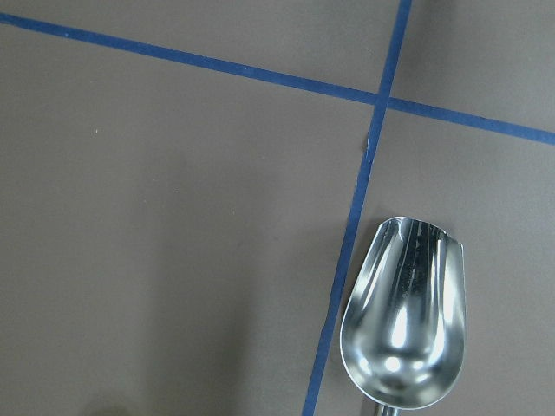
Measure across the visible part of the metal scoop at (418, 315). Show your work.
Actual size ≈ 10.0 cm
Endpoints: (343, 315), (465, 315)
Size in pixels = 465 - 343 = 122 px
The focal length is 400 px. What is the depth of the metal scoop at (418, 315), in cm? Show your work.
Distance = focal length · actual size / size in pixels = 400 · 10.0 / 122 = 32.8 cm
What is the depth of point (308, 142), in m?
0.353
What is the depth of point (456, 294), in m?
0.334
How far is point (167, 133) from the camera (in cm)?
35.7
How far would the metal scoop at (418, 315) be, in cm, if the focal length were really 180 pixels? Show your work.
Distance = focal length · actual size / size in pixels = 180 · 10.0 / 122 = 14.8 cm
